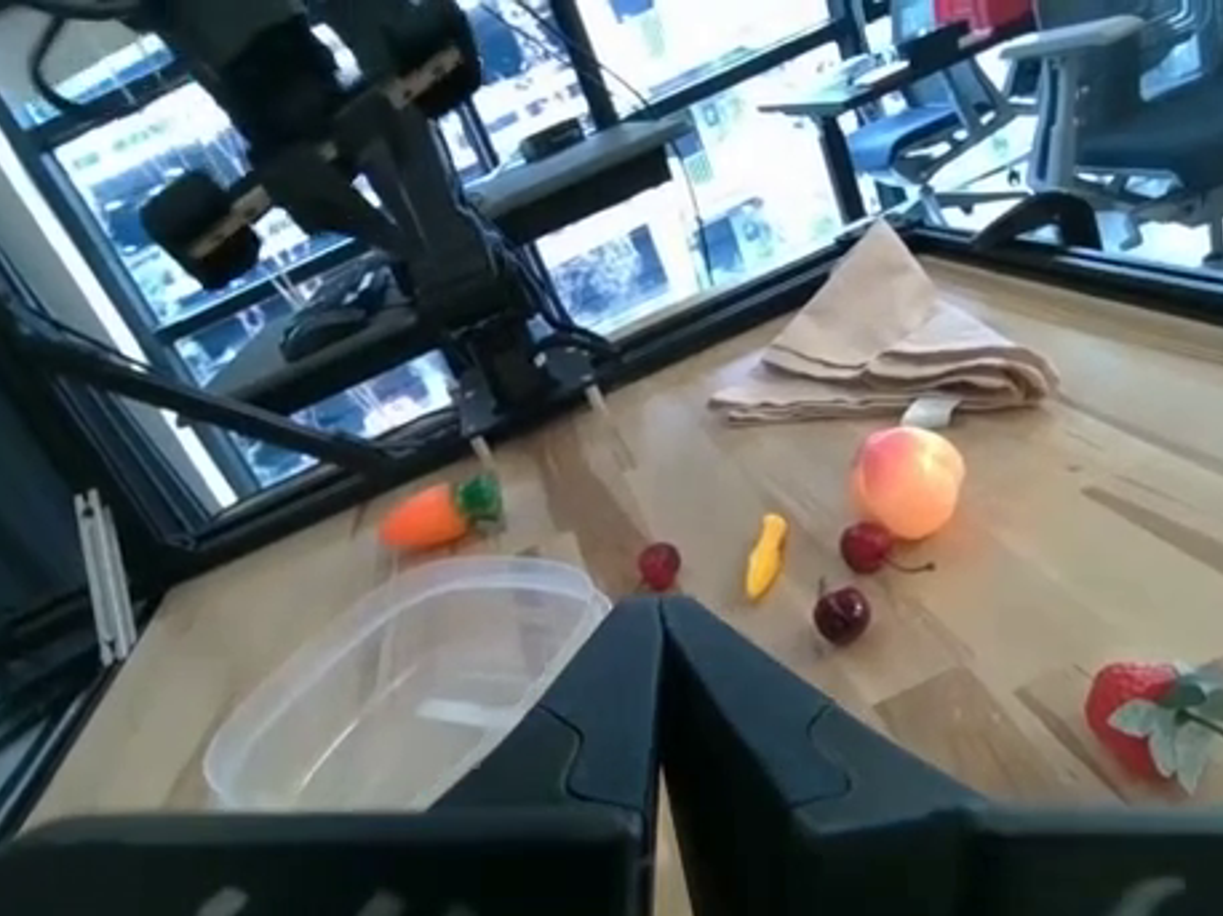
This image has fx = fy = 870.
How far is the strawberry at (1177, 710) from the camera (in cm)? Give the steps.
True size: about 3.3 cm
Endpoints: (1157, 782), (1189, 672)
Size in pixels = sqrt((1189 - 1157)^2 + (782 - 672)^2) = 115 px
Depth = focal length * true size / size in pixels = 870 * 3.3 / 115 = 25.0 cm
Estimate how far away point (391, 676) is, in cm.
47.1
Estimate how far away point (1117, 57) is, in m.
2.044
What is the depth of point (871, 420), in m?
0.510
